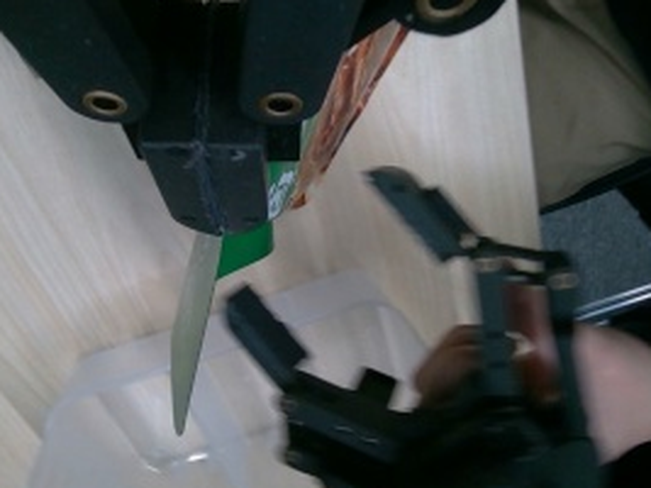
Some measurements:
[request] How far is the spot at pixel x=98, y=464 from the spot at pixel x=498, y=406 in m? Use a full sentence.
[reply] The spot at pixel x=98, y=464 and the spot at pixel x=498, y=406 are 0.289 metres apart.
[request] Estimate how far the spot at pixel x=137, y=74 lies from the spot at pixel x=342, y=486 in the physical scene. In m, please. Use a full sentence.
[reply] Going straight from the spot at pixel x=342, y=486 to the spot at pixel x=137, y=74 covers 0.179 metres.
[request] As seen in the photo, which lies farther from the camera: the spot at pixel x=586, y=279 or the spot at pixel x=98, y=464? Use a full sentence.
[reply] In terms of distance to the camera, between the spot at pixel x=586, y=279 and the spot at pixel x=98, y=464 the larger belongs to the spot at pixel x=586, y=279.
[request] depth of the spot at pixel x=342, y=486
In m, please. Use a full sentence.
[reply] In camera coordinates, the spot at pixel x=342, y=486 has a depth of 0.201 metres.
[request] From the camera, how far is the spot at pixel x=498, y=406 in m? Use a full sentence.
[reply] Measured from the camera, the spot at pixel x=498, y=406 is 0.184 metres away.
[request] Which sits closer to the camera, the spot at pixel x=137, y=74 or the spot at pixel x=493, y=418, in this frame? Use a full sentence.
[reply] Between the spot at pixel x=493, y=418 and the spot at pixel x=137, y=74, the nearer to the camera turns out to be the spot at pixel x=137, y=74.
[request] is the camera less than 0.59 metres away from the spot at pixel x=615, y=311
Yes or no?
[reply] No
